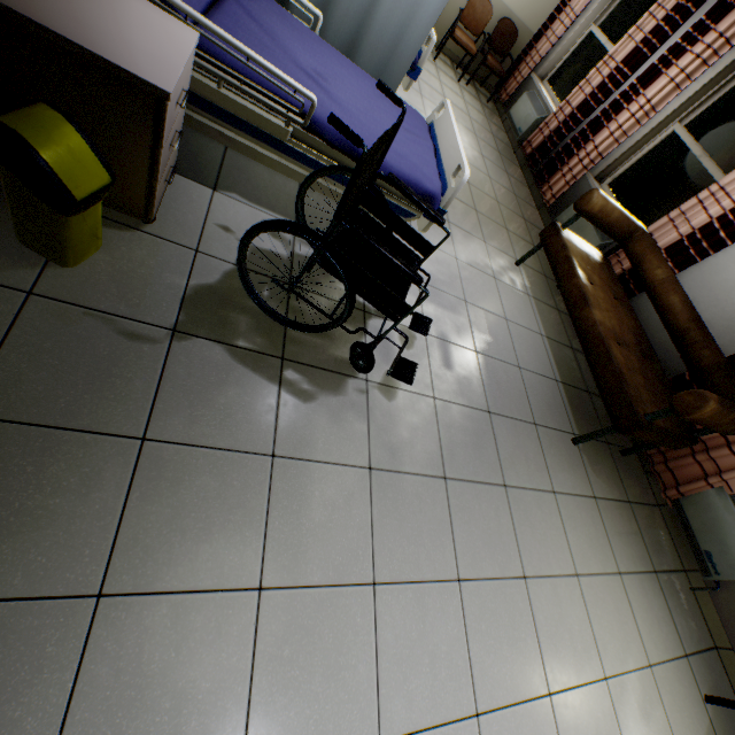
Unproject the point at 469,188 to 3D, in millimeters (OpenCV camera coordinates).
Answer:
(1170, -2056, 4230)

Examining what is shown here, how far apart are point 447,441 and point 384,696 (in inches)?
48.1

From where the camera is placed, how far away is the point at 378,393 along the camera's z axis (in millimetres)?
2102

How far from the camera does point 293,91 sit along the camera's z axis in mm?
1843

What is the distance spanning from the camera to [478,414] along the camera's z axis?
2.49m

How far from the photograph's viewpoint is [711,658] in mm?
2650

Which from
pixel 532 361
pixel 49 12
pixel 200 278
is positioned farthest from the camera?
pixel 532 361

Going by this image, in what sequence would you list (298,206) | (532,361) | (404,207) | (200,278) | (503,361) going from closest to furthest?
(200,278)
(298,206)
(404,207)
(503,361)
(532,361)

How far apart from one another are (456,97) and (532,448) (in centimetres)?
561

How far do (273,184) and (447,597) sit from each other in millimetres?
2614

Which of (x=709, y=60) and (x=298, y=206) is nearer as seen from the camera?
(x=298, y=206)

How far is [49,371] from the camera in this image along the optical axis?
1321mm

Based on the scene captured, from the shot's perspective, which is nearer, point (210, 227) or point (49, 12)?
point (49, 12)

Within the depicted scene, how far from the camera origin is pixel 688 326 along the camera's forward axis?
3047 mm

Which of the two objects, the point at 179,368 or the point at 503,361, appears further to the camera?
the point at 503,361

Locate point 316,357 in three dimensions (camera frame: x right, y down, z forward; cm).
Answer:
(-28, -5, 198)

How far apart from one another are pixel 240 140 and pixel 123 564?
2065 mm

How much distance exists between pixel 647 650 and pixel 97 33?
409 cm

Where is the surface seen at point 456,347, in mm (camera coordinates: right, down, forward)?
(655, -148, 2705)

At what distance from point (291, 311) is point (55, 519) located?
1.30 metres

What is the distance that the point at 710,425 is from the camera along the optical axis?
248cm

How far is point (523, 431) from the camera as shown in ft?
8.79

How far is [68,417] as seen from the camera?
4.23 ft
